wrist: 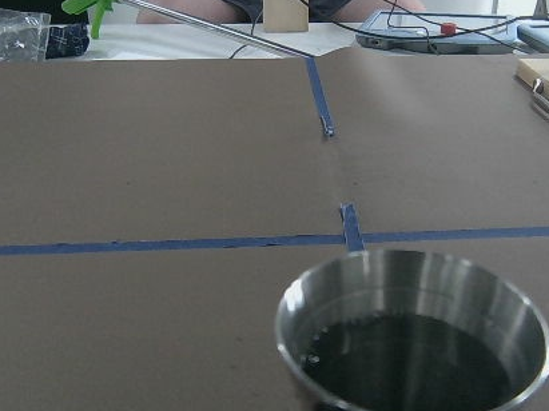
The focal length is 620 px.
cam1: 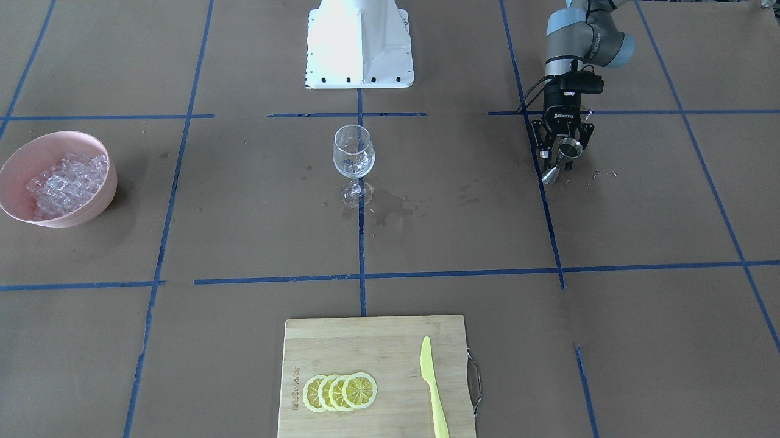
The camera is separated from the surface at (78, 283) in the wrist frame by 33.1 cm.
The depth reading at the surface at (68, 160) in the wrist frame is 47.0 cm.
